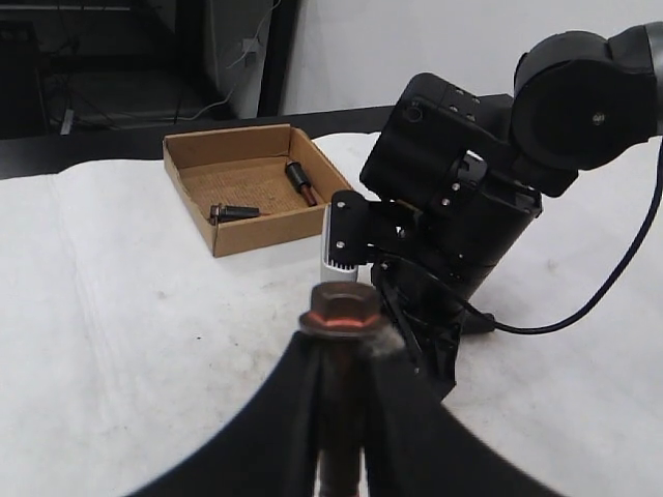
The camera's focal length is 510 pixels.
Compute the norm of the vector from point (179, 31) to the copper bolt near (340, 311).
221.5 cm
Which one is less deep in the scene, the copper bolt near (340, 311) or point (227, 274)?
the copper bolt near (340, 311)
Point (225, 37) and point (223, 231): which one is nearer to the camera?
point (223, 231)
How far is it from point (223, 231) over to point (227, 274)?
4.0 cm
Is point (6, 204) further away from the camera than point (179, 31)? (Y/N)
N
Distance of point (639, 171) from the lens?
77.9 cm
